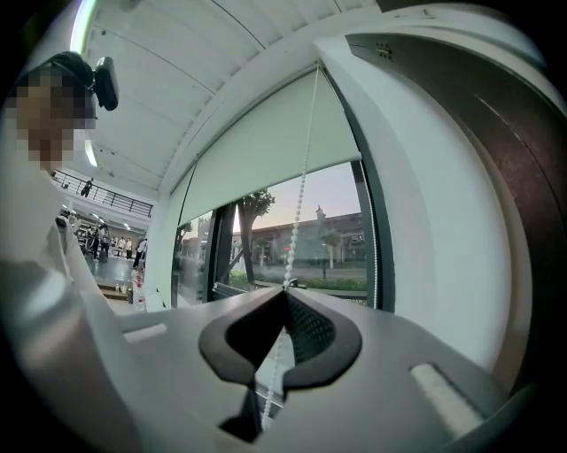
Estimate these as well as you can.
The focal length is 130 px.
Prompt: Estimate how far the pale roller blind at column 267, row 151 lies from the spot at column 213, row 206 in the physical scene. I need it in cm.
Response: 45.7 centimetres

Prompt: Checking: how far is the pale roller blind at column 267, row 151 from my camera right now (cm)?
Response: 60.4 centimetres

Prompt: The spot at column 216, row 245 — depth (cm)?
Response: 76.9 centimetres

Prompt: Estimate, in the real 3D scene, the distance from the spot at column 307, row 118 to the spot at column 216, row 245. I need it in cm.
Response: 85.8 centimetres

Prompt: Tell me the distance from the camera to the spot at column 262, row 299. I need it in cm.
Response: 8.5 centimetres

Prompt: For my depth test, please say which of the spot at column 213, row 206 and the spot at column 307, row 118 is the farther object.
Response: the spot at column 213, row 206

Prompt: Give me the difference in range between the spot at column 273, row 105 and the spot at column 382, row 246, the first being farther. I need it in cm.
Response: 44.8 centimetres

